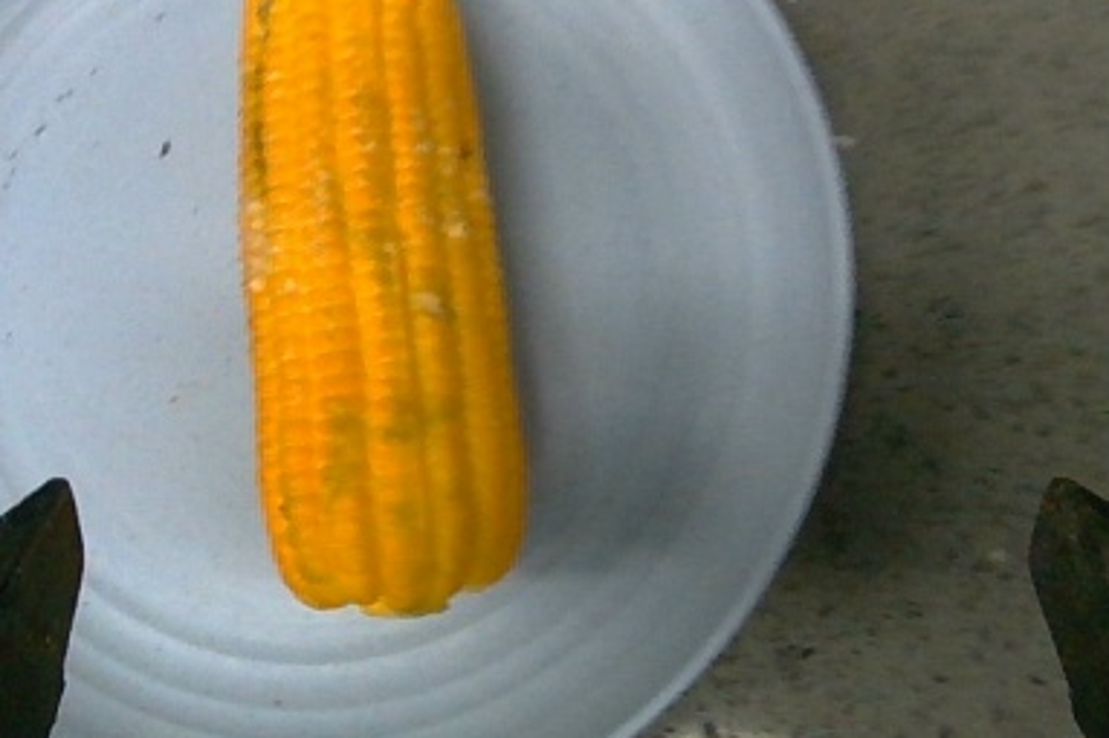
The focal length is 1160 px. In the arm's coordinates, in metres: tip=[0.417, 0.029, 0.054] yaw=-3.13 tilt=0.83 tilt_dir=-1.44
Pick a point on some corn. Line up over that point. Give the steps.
Corn: pixel (386, 389)
Going straight down, the gripper lands at: (563, 568)
Offset right in the picture ≈ -0.029 m
Offset up in the picture ≈ 0.028 m
Picture right, in the arm's axes = (cos(yaw), sin(yaw)) = (cos(-3.13), sin(-3.13)) = (-1.000, -0.012)
Picture up, in the arm's axes = (-sin(yaw), cos(yaw)) = (0.012, -1.000)
Move = offset right × picture right + offset up × picture up = -0.029 × (-1.000, -0.012) + 0.028 × (0.012, -1.000) = (0.029, -0.028) m
New position = tip + move = (0.417, 0.029) + (0.029, -0.028) = (0.446, 0.001) m
Length of the move = √(0.029² + (-0.028)²) = 0.040 m
Lined up to begin with (within 0.02 m)? 0.040 ≥ 0.02, so no
